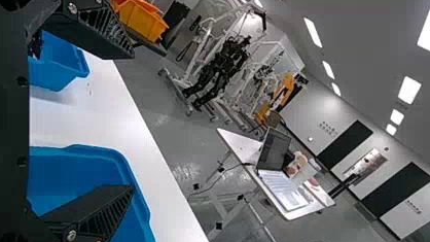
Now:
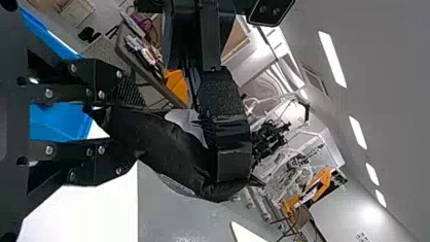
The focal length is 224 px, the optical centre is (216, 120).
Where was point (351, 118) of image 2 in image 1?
[306, 20]
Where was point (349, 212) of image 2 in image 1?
[312, 107]
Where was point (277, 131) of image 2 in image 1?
[239, 47]
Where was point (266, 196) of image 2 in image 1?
[241, 111]
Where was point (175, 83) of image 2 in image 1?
[129, 15]
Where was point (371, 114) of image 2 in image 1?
[323, 11]
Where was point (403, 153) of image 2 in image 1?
[352, 43]
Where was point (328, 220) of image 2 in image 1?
[296, 119]
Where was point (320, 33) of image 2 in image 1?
out of view
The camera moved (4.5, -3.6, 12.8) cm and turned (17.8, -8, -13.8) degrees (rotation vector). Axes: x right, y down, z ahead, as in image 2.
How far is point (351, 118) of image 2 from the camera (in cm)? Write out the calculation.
Match in image 1: (306, 20)
Lens distortion: small
Without the rotation = (306, 20) rotated by (-17.8, 8, 13.8) degrees = (350, 118)
Shift in x = 350 − 351 = -1 px, too small to triangulate
Depth by eye ≈ 494.2 cm
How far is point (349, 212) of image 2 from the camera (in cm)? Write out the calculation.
Match in image 1: (312, 107)
Lens distortion: small
Without the rotation = (312, 107) rotated by (-17.8, 8, 13.8) degrees = (349, 210)
Shift in y = 210 − 212 = -2 px, too small to triangulate
Depth by eye ≈ 694.6 cm
